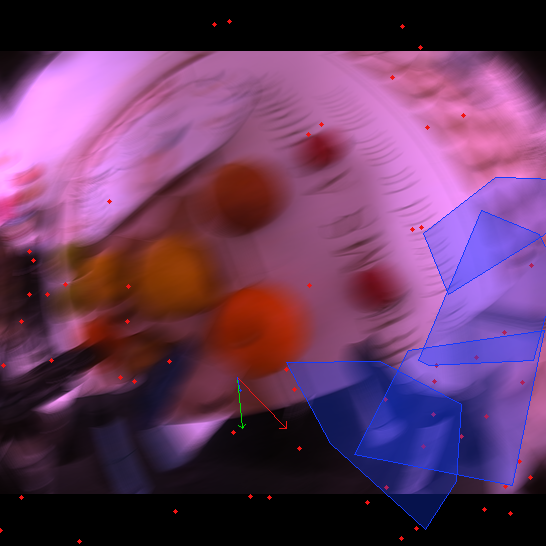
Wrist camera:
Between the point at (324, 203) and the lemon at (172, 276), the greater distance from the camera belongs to the point at (324, 203).
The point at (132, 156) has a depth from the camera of 19.3 centimeters.
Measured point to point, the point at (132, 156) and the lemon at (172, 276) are 21.1 centimeters apart.
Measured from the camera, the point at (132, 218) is 19.7 centimeters away.
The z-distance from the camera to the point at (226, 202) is 12.2 centimeters.
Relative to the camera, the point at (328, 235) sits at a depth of 15.6 centimeters.
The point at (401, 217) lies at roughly 14.3 centimeters from the camera.
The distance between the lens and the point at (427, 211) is 13.7 centimeters.
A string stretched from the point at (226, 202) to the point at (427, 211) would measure 16.4 centimeters.
